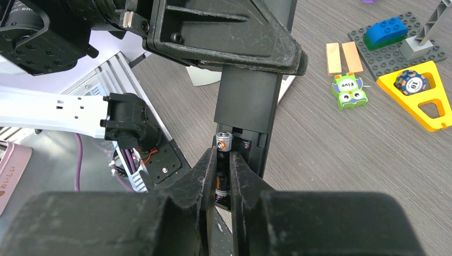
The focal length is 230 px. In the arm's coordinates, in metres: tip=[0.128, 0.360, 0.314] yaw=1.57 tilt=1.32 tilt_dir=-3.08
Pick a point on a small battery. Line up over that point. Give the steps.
Small battery: at (223, 136)
Spot straight below the gripper: (222, 154)
Gap right in the picture: about 0.004 m
Gap up in the picture: about 0.007 m
Picture right, in the arm's axes = (cos(yaw), sin(yaw)) = (cos(1.57), sin(1.57)) = (0.001, 1.000)
Picture up, in the arm's axes = (-sin(yaw), cos(yaw)) = (-1.000, 0.001)
Move = gap right * picture right + gap up * picture up = 0.004 * (0.001, 1.000) + 0.007 * (-1.000, 0.001) = (-0.007, 0.004) m
Goal = tip + move = (0.128, 0.360) + (-0.007, 0.004) = (0.121, 0.364) m
Length of the move = sqrt((-0.007)^2 + 0.004^2) = 0.008 m
Lined up to begin with (within 0.02 m)? 0.008 < 0.02, so yes
